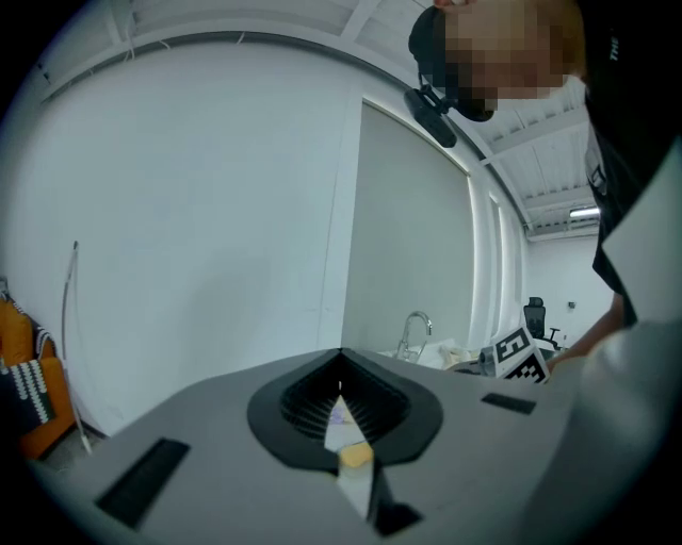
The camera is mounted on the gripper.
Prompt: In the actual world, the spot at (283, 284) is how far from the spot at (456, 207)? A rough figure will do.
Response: 163cm

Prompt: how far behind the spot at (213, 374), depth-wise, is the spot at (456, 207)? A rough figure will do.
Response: 86cm

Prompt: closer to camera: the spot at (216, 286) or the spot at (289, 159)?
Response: the spot at (216, 286)

